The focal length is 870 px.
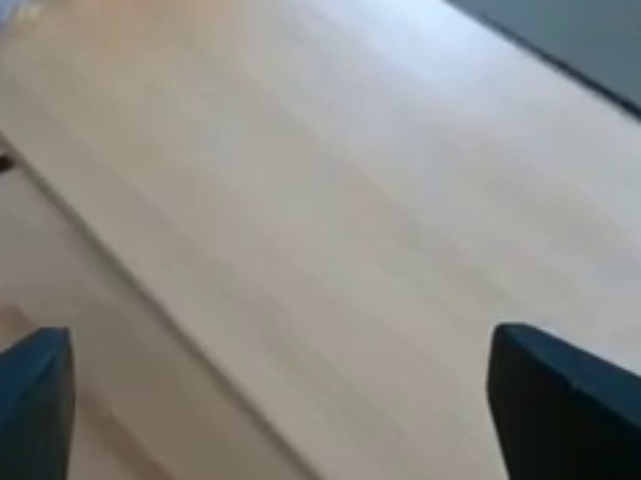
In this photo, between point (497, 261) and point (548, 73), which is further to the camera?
point (548, 73)

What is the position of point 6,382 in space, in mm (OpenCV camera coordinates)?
(-32, 14, 85)

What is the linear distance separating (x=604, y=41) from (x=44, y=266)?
1.73 metres

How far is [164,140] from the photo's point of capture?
32.6 centimetres

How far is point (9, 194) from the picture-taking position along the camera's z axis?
48.7 centimetres

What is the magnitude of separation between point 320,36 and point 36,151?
0.13m

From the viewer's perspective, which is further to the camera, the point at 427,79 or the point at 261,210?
the point at 427,79

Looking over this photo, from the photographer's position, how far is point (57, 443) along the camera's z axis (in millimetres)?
95

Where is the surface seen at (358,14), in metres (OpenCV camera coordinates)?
(0.015, -0.098, 0.382)

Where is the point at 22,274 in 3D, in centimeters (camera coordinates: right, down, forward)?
(-16.0, 1.9, 45.4)

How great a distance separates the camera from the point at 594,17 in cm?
200.0

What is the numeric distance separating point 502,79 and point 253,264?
0.14m

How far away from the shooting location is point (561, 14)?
2.00 m

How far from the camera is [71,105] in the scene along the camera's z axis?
33.3 cm

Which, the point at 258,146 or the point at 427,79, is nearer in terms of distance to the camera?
the point at 258,146

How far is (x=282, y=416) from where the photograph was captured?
26.1 centimetres

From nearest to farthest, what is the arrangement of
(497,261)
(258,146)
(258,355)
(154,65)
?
(258,355) → (497,261) → (258,146) → (154,65)

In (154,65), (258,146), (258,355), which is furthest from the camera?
(154,65)

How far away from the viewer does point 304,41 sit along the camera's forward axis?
36.8 centimetres

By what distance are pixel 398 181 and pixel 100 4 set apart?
15.7 cm

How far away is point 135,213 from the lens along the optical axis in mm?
304

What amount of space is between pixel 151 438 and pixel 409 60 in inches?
8.14

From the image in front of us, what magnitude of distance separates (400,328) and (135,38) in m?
0.17
